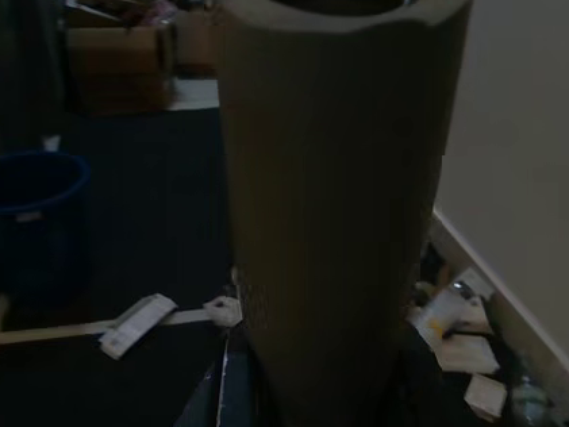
(1) How far is the spot at pixel column 80, row 262 from where the picture was taken?
Solution: 99.8 centimeters
(2) The spot at pixel column 479, row 296 further away than the spot at pixel column 399, row 281?
Solution: yep
(3) Work out how far the spot at pixel column 14, row 370 is from the camera's viewpoint.
Solution: 86.0 centimeters
